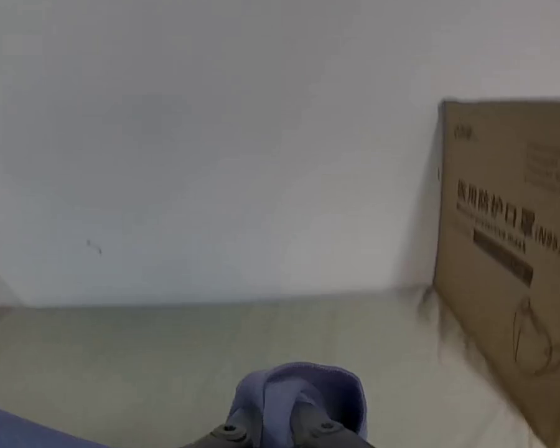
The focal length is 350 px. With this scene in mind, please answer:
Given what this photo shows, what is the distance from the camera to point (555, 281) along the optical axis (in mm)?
413

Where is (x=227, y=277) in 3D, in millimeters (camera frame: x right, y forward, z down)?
(-138, 912, 138)

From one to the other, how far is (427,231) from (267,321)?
47.6 cm

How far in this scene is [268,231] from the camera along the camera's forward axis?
0.88m

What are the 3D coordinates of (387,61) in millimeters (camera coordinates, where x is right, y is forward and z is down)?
(250, 760, -388)

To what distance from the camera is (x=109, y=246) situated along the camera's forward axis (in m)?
0.89

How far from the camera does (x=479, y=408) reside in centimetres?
46.9

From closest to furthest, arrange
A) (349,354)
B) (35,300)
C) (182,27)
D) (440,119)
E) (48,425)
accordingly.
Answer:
(48,425)
(349,354)
(182,27)
(440,119)
(35,300)

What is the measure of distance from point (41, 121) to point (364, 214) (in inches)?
34.90

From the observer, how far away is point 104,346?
2.334 ft

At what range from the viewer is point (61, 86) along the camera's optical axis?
763 millimetres

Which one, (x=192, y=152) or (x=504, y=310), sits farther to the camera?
(x=192, y=152)

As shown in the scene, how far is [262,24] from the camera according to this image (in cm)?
73.7

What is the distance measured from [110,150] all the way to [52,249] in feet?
1.15

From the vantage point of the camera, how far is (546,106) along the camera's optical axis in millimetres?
413

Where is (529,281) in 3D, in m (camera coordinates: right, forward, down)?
(0.407, 0.479, 0.086)

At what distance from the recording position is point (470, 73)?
76.0 centimetres

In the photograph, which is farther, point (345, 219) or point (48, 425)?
point (345, 219)

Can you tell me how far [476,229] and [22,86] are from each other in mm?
1177

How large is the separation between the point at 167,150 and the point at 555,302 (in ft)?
2.76

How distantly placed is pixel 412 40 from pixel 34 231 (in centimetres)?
112.9

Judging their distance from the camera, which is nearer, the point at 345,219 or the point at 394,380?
the point at 394,380

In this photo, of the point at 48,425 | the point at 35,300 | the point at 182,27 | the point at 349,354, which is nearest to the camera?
the point at 48,425
